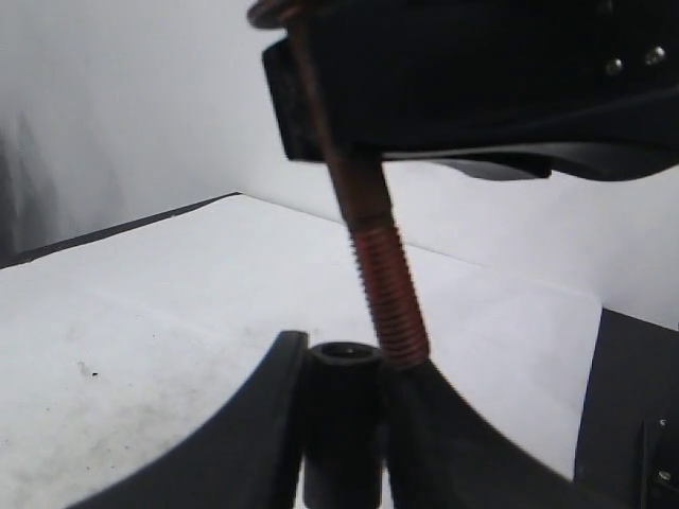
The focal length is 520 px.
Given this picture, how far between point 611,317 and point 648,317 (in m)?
0.053

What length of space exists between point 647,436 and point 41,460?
461 mm

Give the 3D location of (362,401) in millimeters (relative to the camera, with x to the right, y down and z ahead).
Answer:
(4, 34, 106)

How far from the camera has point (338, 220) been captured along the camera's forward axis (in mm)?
865

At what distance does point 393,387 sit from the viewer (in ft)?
0.323

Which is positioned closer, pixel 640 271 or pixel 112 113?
pixel 640 271

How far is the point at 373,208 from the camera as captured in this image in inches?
3.57

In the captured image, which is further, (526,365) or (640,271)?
(640,271)

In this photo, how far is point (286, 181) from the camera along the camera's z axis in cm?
89.6

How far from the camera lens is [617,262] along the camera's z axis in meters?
0.672

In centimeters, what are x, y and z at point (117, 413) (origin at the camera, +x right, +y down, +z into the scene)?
(-17.1, 13.9, 40.5)

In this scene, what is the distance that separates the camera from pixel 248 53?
0.845 meters

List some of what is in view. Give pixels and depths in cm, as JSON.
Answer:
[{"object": "black sleeve", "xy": [342, 435], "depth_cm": 10.6}, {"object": "copper-coloured bolt", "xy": [384, 287], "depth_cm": 9.2}]

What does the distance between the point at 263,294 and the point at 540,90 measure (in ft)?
1.776

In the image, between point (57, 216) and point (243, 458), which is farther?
point (57, 216)

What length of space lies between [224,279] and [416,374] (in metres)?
0.558

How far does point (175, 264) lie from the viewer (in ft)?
2.142

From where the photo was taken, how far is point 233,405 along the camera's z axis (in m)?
0.084
